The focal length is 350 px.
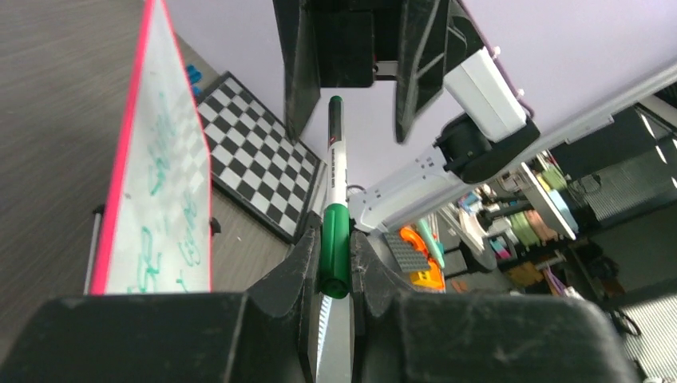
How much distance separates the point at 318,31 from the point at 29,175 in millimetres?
409

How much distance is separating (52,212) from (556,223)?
1.23 meters

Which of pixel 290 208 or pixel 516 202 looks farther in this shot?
pixel 516 202

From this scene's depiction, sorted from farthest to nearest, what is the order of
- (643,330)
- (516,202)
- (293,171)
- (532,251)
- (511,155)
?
1. (532,251)
2. (643,330)
3. (516,202)
4. (293,171)
5. (511,155)

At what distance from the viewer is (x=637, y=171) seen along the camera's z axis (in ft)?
13.90

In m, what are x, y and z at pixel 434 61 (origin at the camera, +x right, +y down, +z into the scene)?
(0.061, -0.084, 0.217)

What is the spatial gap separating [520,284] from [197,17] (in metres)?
4.40

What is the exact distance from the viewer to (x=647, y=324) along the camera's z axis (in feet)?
11.14

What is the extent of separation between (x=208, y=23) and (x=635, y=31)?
2.925 ft

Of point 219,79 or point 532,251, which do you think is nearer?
point 219,79

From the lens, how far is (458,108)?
0.80m

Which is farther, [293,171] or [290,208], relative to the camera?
[293,171]

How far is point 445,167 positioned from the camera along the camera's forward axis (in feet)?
1.75

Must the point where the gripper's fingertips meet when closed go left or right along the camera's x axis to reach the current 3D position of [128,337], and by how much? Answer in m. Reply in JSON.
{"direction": "left", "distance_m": 0.017}

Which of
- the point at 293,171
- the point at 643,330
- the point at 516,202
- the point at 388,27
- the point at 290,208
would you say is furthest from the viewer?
the point at 643,330

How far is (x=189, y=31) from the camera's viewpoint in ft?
2.58

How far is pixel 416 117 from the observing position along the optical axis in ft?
0.67

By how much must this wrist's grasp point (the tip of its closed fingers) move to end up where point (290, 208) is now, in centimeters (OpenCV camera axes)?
(-9.7, 1.3, 56.6)

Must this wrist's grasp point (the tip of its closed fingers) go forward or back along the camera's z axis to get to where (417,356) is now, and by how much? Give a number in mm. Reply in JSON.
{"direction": "back", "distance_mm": 115}

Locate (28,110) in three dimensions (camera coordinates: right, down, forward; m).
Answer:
(-0.404, -0.108, 0.445)

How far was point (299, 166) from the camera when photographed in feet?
2.71

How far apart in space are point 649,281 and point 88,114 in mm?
5216

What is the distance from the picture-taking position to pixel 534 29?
0.70 metres

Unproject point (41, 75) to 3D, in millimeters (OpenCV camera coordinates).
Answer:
(-419, -167, 482)

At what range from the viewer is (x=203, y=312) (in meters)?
0.03

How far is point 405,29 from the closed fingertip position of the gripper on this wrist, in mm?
114

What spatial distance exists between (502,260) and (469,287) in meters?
1.13
